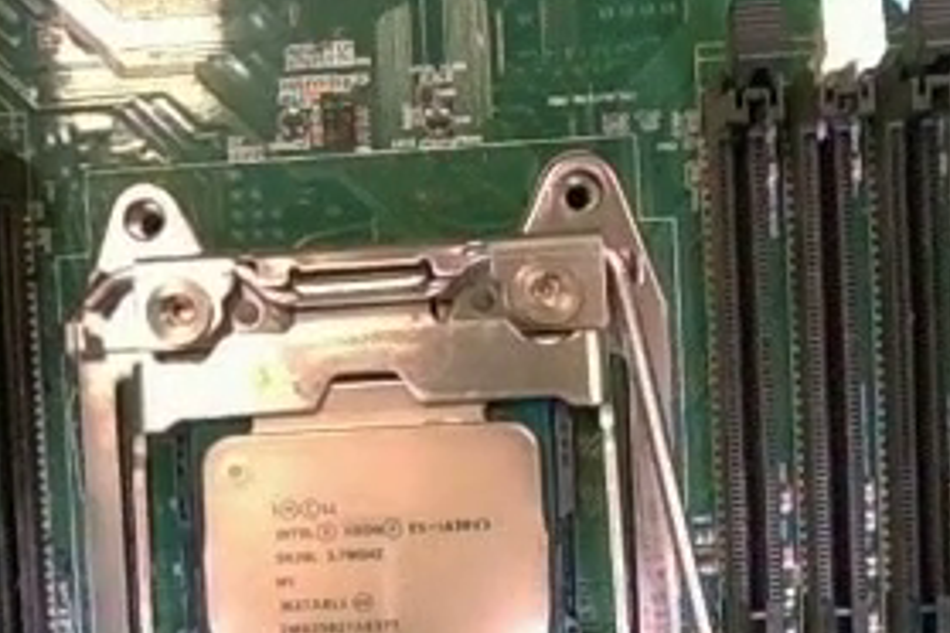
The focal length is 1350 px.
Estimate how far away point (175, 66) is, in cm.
17.5
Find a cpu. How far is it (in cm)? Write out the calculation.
Pixel: (376, 573)
Endpoints: (206, 583), (547, 567)
Apparent size = √((547 − 206)² + (583 − 567)²) = 341 px
True size ≈ 4.2 cm
Depth = focal length × true size / apparent size = 1350 × 4.2 / 341 = 16.6 cm
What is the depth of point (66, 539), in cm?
17.9
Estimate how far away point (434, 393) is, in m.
0.167
